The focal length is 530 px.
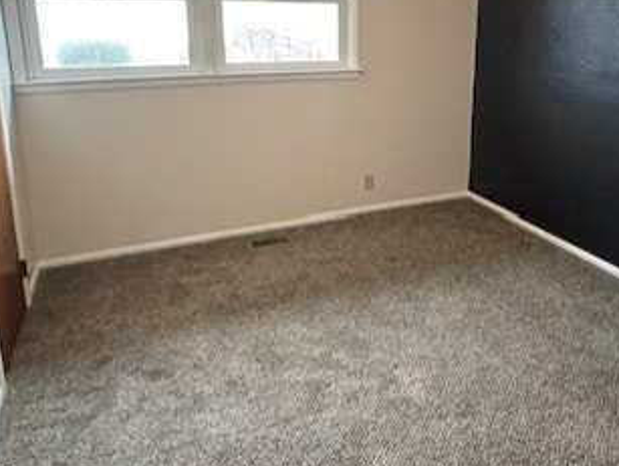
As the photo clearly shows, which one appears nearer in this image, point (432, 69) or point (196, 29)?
point (196, 29)

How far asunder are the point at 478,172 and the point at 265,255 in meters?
1.82

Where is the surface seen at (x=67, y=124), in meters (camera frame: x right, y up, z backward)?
(-1.33, 0.64, -3.07)

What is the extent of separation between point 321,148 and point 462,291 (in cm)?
140

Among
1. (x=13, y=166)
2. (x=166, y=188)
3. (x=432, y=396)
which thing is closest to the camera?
(x=432, y=396)

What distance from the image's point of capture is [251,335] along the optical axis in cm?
260

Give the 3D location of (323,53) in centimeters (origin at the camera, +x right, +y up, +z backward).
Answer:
(10, 123, -345)

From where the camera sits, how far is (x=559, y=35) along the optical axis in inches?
116

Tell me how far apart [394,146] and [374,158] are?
183 mm

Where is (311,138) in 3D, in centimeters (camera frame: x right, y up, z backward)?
(3, 67, -359)

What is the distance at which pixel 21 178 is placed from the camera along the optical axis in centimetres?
304

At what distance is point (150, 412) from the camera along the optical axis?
7.16 feet

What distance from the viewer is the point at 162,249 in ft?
11.5

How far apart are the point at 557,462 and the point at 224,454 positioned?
110 cm

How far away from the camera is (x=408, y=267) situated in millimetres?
3148

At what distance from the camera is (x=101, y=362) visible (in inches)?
97.6

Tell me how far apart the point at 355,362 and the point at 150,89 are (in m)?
1.94

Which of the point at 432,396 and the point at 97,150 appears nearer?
the point at 432,396

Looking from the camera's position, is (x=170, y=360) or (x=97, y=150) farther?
(x=97, y=150)

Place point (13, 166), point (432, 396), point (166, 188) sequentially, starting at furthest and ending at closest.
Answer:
point (166, 188) > point (13, 166) > point (432, 396)

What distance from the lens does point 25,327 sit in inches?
108

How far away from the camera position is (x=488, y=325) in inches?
101

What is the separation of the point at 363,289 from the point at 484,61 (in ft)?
6.53
